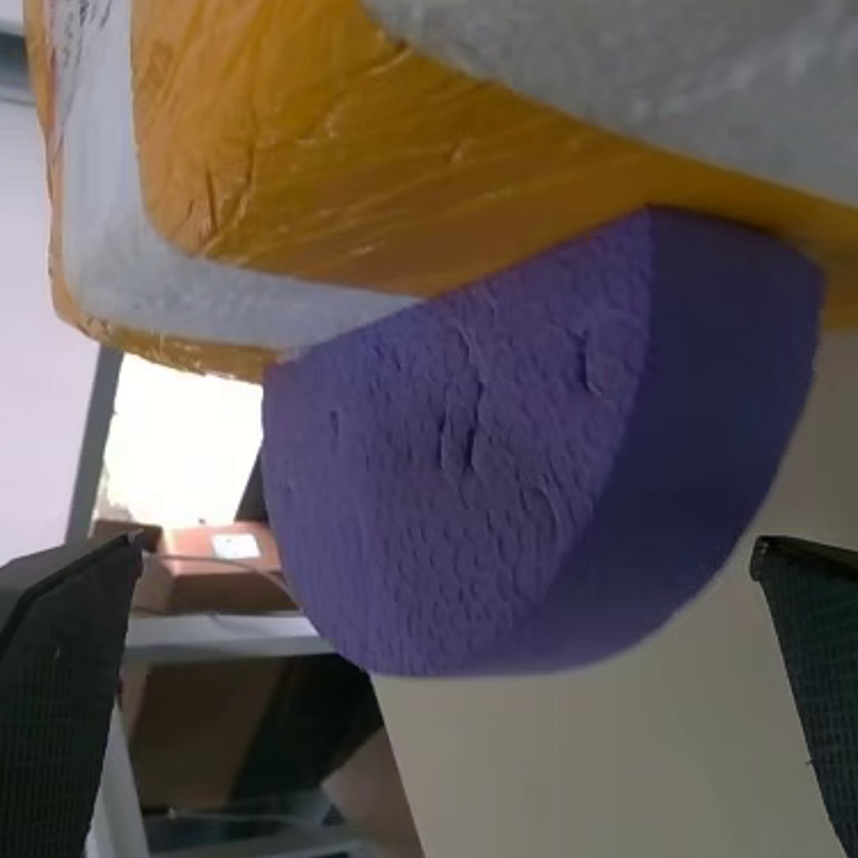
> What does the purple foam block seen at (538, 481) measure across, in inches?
1.8 inches.
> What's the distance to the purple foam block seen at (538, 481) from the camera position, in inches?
3.7 inches.
